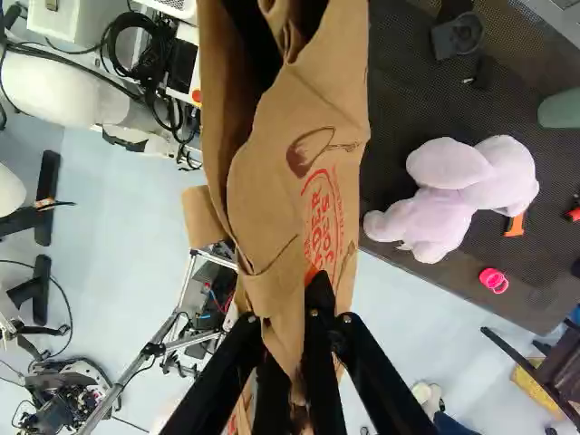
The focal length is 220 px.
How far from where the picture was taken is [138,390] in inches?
66.03

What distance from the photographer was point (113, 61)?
538 mm

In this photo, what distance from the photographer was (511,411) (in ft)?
5.74

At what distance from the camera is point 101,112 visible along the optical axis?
44.7 centimetres

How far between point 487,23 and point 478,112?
0.18 m

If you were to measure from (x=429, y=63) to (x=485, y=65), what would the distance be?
4.85 inches

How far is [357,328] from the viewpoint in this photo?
117 millimetres

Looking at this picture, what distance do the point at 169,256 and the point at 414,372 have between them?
1.90 m

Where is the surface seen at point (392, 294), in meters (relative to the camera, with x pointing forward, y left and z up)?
(1.399, -0.613, -0.437)

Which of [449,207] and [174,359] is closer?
[449,207]

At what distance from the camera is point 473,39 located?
0.43 meters

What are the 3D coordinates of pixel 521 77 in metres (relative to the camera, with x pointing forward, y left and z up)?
(0.453, -0.494, 0.332)

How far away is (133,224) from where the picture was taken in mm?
1263

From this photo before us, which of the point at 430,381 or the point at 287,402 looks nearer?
the point at 287,402

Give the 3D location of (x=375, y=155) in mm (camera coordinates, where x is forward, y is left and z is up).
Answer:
(516, -186, 172)

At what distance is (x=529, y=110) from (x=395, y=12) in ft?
1.23

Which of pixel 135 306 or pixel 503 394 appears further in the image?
pixel 503 394

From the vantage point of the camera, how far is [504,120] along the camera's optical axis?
481 mm

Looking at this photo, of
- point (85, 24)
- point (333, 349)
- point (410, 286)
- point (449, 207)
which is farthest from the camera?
point (410, 286)

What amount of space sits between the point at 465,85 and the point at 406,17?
0.19m

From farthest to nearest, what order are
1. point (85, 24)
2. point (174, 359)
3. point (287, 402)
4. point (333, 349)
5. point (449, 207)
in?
point (174, 359)
point (85, 24)
point (449, 207)
point (333, 349)
point (287, 402)

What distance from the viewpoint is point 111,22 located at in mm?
492

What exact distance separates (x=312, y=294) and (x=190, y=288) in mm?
790
